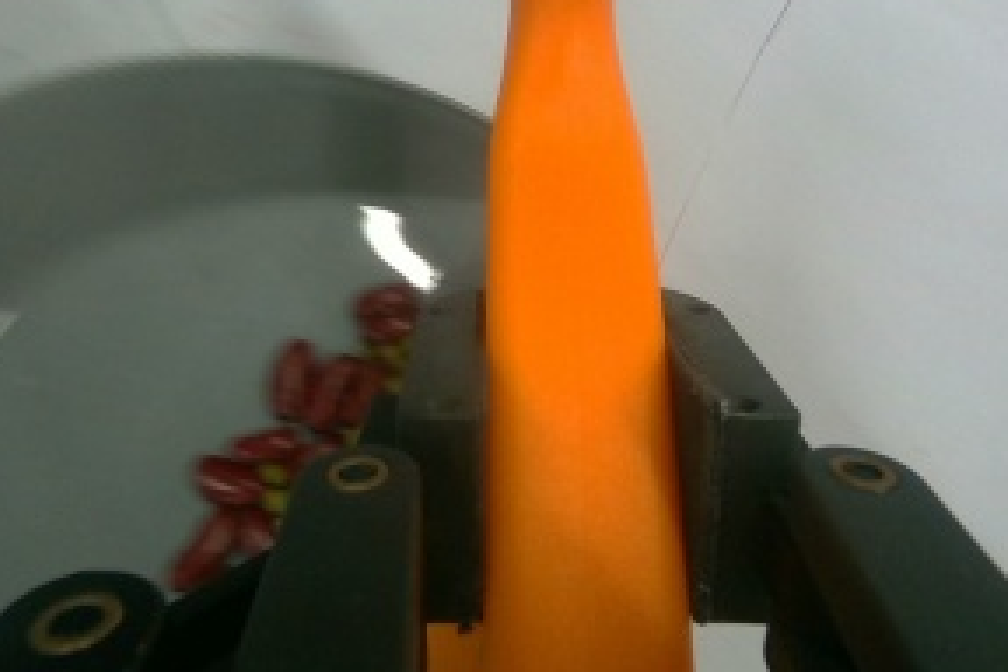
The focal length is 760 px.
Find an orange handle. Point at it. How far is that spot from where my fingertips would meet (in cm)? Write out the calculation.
Where the fingertips would meet: at (555, 355), depth ~ 11.2 cm
Orange handle: at (586, 652), depth ~ 7.5 cm
Ahead = object depth - fingertip depth = 7.5 - 11.2 = -3.7 cm
Right of the fingertips ~ 0.0 cm
Down from the fingertips ~ 2.7 cm
Distance = sqrt(ahead**2 + right**2 + down**2) = sqrt((-3.7)**2 + 0.0**2 + 2.7**2) = 4.6 cm
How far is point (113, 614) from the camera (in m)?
0.058
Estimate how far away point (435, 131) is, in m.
0.184
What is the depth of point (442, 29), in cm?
21.5
